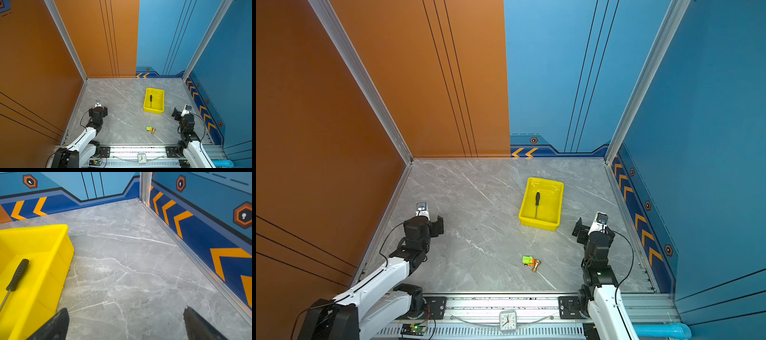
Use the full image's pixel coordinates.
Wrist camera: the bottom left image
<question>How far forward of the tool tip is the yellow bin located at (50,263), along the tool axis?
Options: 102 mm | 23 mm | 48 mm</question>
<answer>102 mm</answer>
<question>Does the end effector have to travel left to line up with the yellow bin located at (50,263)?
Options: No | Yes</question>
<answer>Yes</answer>
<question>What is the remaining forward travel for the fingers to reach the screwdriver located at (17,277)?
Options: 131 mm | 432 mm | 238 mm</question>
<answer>131 mm</answer>
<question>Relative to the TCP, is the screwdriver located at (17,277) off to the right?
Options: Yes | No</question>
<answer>No</answer>
